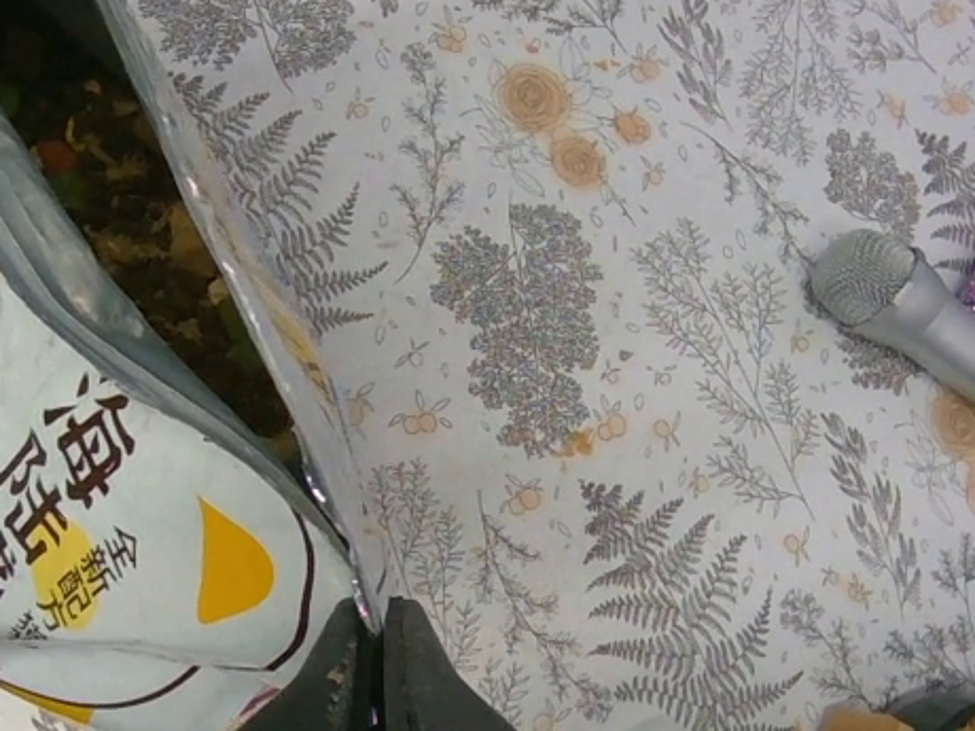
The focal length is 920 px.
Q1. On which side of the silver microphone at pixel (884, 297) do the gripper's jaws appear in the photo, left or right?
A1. Left.

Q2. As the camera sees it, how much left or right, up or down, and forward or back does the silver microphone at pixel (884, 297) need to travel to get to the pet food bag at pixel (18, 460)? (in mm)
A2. Left: 324 mm / down: 93 mm / back: 255 mm.

